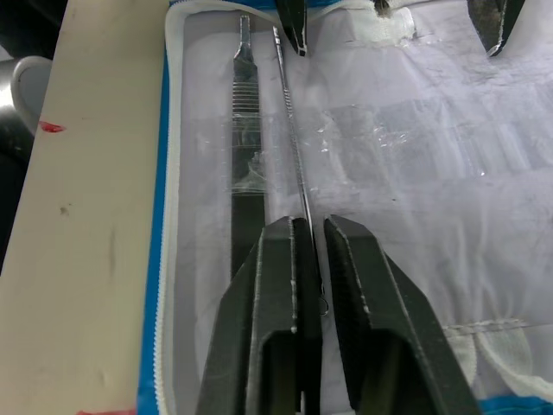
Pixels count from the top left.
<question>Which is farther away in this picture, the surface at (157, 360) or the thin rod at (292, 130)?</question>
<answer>The thin rod at (292, 130).</answer>
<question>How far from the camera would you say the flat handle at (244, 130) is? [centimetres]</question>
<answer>11.8 centimetres.</answer>
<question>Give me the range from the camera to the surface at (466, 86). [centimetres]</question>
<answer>12.4 centimetres.</answer>
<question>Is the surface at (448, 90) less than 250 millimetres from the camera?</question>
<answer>Yes.</answer>
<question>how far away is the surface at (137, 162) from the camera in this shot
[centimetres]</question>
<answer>11.6 centimetres.</answer>
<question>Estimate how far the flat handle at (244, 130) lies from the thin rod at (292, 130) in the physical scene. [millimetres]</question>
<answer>16 millimetres.</answer>
